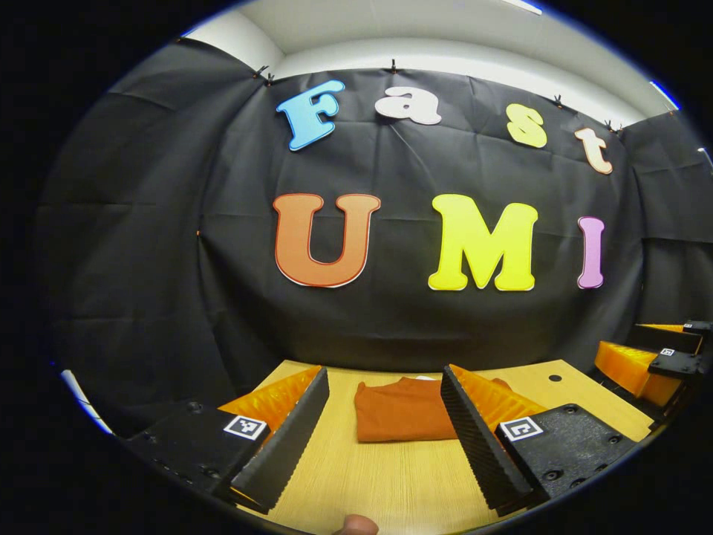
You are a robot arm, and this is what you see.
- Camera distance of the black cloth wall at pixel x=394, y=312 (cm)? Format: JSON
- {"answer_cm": 69.7}
